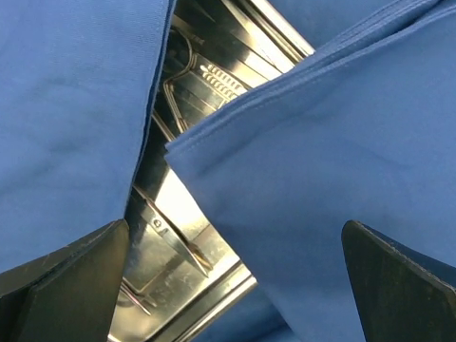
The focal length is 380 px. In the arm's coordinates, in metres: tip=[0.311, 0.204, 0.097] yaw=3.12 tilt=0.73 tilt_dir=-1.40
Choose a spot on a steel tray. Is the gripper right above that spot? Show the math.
Steel tray: at (169, 270)
Where the gripper would land: (241, 220)
Gap right in the image ≈ -0.061 m
Gap up in the image ≈ -0.054 m
Image right, in the arm's axes = (cos(yaw), sin(yaw)) = (cos(3.12), sin(3.12)) = (-1.000, 0.022)
Image up, in the arm's axes = (-sin(yaw), cos(yaw)) = (-0.022, -1.000)
Move = gap right * image right + gap up * image up = -0.061 * (-1.000, 0.022) + (-0.054) * (-0.022, -1.000) = (0.062, 0.053) m
Target = tip + move = (0.311, 0.204) + (0.062, 0.053) = (0.373, 0.257) m
Distance to move = sqrt(0.062^2 + 0.053^2) = 0.082 m
Lined up (within 0.02 m)? 0.082 >= 0.02, so no
